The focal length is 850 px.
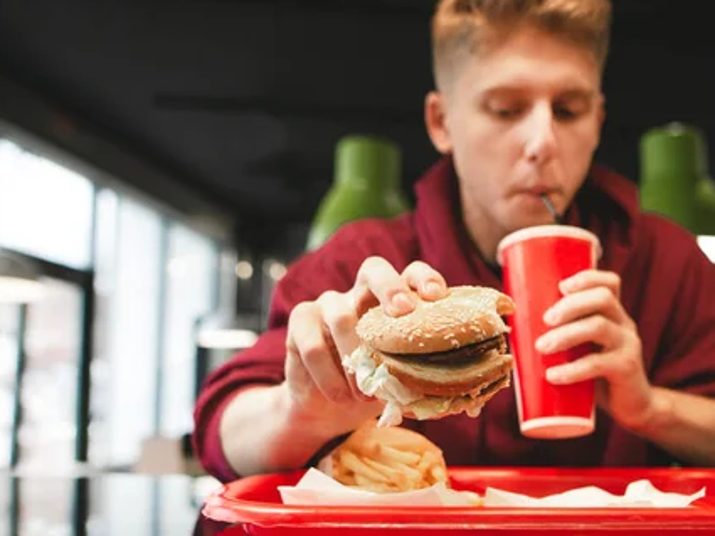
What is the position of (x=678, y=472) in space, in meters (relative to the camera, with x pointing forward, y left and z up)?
(1.13, -0.44, -0.28)

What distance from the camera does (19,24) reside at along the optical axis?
5.85m

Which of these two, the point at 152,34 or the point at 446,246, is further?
the point at 152,34

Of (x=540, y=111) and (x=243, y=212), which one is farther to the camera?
(x=243, y=212)

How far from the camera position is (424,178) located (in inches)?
59.0

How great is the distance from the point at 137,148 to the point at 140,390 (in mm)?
2830

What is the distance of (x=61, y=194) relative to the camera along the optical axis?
26.0 ft

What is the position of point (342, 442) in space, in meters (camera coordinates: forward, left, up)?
(1.07, 0.02, -0.22)

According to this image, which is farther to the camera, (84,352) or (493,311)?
(84,352)

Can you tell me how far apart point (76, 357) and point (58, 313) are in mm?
477

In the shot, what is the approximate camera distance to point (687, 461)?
133 centimetres

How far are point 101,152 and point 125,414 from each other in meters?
2.90

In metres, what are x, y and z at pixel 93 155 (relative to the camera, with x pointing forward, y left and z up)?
(8.12, 2.49, 1.07)

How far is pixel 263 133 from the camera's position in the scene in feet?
26.4

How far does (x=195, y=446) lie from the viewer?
1.40 meters

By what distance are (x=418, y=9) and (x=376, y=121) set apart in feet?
7.38

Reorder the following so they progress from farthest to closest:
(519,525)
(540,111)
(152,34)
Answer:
(152,34), (540,111), (519,525)

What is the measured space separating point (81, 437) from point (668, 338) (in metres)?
7.45

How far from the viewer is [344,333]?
81 cm

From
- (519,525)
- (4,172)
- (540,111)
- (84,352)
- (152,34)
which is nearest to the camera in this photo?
(519,525)

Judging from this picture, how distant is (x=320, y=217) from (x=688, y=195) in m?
1.63

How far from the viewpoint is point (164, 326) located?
33.5 feet

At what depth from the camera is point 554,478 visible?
110cm
